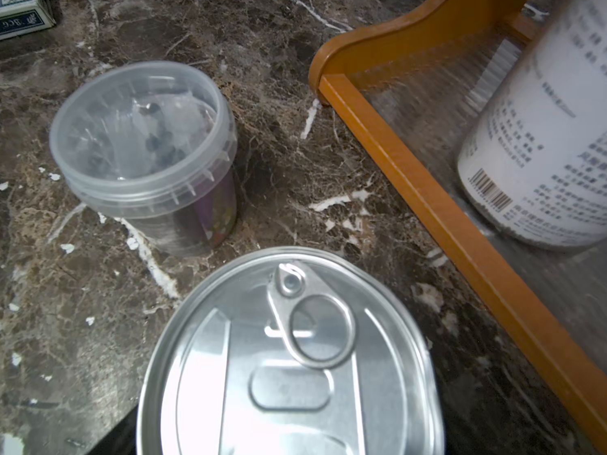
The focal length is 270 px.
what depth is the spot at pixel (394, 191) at 0.176m
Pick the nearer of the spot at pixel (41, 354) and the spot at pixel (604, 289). the spot at pixel (41, 354)
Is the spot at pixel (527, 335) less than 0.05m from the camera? no
